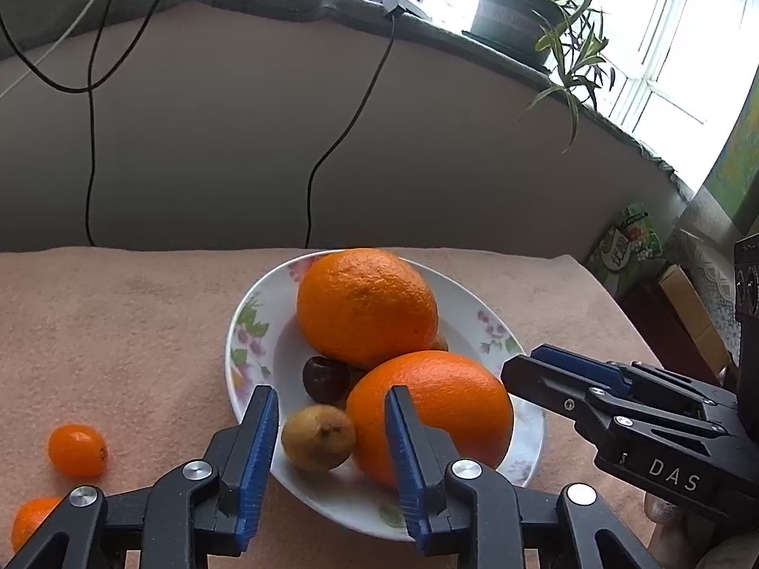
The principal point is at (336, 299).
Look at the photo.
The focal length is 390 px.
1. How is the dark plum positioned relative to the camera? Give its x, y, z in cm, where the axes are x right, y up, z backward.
[-0.3, -4.1, -18.6]
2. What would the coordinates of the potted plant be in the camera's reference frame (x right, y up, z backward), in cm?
[25.5, 38.2, -37.2]
